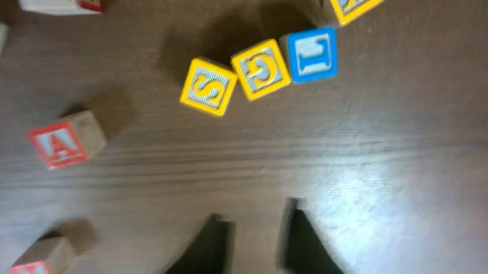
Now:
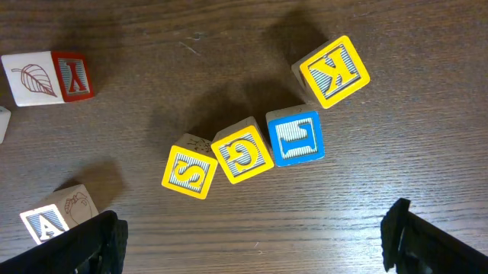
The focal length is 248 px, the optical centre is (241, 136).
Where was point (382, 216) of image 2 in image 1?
[377, 142]
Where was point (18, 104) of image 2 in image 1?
[24, 8]
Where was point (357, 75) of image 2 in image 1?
out of view
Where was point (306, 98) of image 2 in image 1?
[317, 23]
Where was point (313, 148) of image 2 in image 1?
[327, 66]
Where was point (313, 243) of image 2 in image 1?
[313, 169]
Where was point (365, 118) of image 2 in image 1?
[370, 46]
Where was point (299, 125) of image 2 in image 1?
[317, 40]
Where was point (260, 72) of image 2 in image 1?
out of view
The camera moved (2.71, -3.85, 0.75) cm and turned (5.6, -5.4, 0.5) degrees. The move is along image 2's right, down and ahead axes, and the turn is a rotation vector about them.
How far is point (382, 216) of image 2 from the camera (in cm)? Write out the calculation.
Same point in image 1: (377, 142)
Lens distortion: small
Corrected for the turn = (377, 142) rotated by (-5.6, 5.4, -0.5) degrees = (410, 166)
Shift in y = 166 - 216 = -50 px
Pixels from centre = 166 - 136 = 30 px
Depth = (focal length * move down - pixels from centre * move ahead) / shift = (248 * (-3.85) - 30 * 0.75) / (-50) = (-954.8 - 22.5) / (-50) = -977.3 / (-50) = 19.5 cm
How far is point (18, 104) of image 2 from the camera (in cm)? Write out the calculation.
Same point in image 1: (24, 8)
Lens distortion: small
Corrected for the turn = (24, 8) rotated by (-5.6, 5.4, -0.5) degrees = (69, 47)
Shift in y = 47 - 104 = -57 px
Pixels from centre = 47 - 136 = -89 px
Depth = (focal length * move down - pixels from centre * move ahead) / shift = (248 * (-3.85) - (-89) * 0.75) / (-57) = (-954.8 - (-66.75)) / (-57) = -888.05 / (-57) = 15.6 cm
